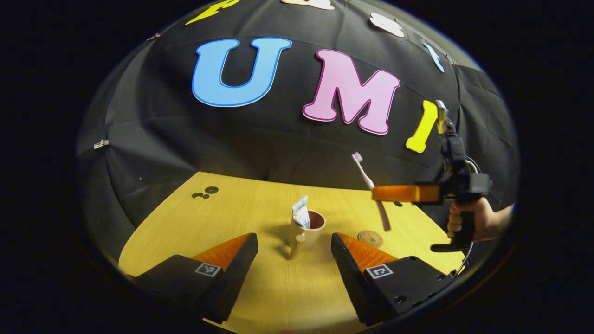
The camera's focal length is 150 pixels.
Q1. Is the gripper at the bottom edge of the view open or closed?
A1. Open, jaws apart

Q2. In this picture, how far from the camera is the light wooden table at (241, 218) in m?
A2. 0.388

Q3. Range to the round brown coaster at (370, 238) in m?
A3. 0.375

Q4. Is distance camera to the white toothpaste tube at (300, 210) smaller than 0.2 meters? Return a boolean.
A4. False

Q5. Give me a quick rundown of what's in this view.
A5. A light wooden table stands in front of a dark cloth backdrop with big colourful letters on it. A cup with a white tube-like item in it sits on the table between two black and orange gripper fingers. On the right, a hand holds another black and orange gripper near a toothbrush.

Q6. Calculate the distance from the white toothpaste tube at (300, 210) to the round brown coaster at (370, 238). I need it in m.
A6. 0.274

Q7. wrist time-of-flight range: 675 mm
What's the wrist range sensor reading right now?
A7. The wrist time-of-flight sensor reads 675 mm.

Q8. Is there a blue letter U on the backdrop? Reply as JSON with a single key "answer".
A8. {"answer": "yes"}

